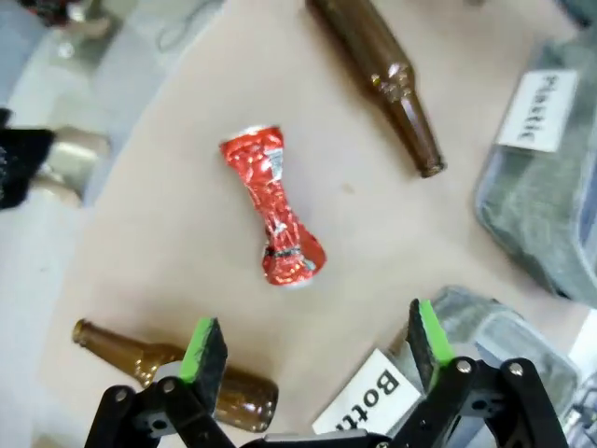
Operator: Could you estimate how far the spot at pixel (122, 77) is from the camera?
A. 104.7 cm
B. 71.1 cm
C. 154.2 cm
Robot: A. 104.7 cm
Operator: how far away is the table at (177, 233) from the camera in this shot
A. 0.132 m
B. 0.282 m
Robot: B. 0.282 m
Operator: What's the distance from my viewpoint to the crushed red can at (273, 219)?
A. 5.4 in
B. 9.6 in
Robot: B. 9.6 in
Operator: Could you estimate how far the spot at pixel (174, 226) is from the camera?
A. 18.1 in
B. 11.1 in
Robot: B. 11.1 in
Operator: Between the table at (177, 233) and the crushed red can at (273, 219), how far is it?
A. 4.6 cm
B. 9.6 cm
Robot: B. 9.6 cm
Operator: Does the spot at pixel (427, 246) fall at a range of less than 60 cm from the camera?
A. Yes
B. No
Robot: A. Yes
